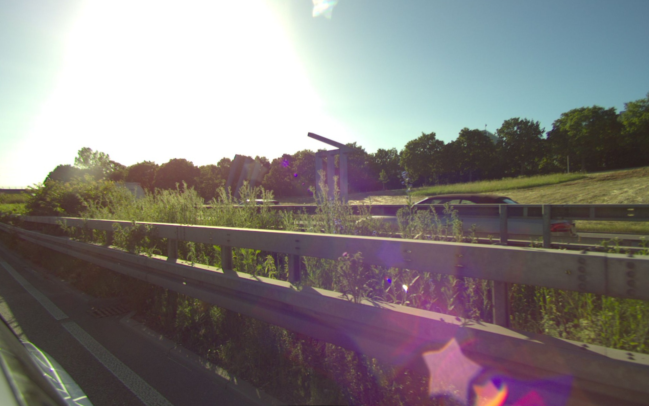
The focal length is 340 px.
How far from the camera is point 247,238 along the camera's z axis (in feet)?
18.7

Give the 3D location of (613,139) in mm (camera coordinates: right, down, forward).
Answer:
(54302, -11180, 62230)

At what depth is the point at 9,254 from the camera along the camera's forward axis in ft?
35.4

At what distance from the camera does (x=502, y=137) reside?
75109 millimetres

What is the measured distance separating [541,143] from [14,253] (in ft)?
282

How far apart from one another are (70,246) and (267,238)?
4.14 meters

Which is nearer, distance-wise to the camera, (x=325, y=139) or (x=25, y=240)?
(x=25, y=240)

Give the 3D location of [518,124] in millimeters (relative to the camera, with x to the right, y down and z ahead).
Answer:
(44234, -16728, 75045)

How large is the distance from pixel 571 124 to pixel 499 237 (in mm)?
74708

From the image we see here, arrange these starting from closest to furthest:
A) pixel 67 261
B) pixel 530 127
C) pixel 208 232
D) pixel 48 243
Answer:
1. pixel 208 232
2. pixel 67 261
3. pixel 48 243
4. pixel 530 127

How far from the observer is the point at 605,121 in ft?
199

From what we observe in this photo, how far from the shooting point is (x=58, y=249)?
286 inches

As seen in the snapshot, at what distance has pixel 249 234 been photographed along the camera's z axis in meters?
5.74

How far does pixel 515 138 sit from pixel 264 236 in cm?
8224

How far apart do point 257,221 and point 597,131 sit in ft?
250

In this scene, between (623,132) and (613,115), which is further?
(613,115)

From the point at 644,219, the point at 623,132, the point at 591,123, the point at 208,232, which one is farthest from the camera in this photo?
the point at 591,123

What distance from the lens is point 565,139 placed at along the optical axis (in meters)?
67.8

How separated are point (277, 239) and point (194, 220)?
2.16m

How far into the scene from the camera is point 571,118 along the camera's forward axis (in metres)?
65.2

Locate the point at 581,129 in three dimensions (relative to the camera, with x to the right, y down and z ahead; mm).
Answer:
(48731, -13192, 62803)

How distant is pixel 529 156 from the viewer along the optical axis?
7178cm
